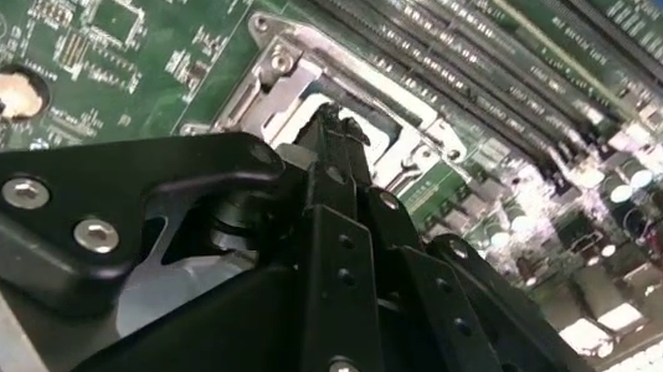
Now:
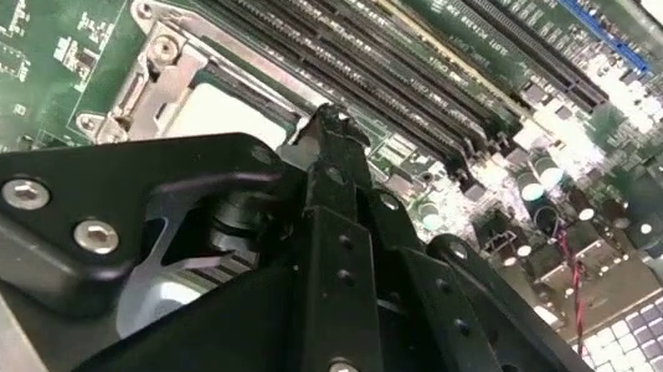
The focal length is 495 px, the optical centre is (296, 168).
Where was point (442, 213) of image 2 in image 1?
[529, 215]
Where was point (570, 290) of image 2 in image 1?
[652, 288]
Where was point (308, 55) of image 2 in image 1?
[417, 66]
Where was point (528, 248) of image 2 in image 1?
[612, 248]
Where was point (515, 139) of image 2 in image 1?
[611, 143]
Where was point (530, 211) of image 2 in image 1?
[620, 212]
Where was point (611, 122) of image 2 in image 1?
out of view
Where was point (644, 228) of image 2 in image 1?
out of view
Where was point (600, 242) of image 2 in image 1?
out of view
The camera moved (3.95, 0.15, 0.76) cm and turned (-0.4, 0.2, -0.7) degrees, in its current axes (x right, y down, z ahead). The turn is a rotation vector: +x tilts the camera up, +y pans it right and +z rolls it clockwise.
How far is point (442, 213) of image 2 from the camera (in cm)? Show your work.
In image 1: (529, 215)
Lens distortion: small
Corrected for the turn = (529, 215) rotated by (0.4, -0.2, 0.7) degrees = (526, 214)
Shift in x = 526 - 442 = 84 px
Pixels from centre = 526 - 296 = 230 px
Depth = (focal length * move right - pixels from centre * move ahead) / shift = (495 * 3.95 - 230 * 0.76) / 84 = (1955.25 - 174.8) / 84 = 1780.45 / 84 = 21.2 cm
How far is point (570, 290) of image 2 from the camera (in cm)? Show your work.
In image 1: (652, 288)
Lens distortion: small
Corrected for the turn = (652, 288) rotated by (0.4, -0.2, 0.7) degrees = (647, 288)
Shift in x = 647 - 570 = 77 px
Pixels from centre = 647 - 296 = 351 px
Depth = (focal length * move right - pixels from centre * move ahead) / shift = (495 * 3.95 - 351 * 0.76) / 77 = (1955.25 - 266.76) / 77 = 1688.49 / 77 = 21.9 cm
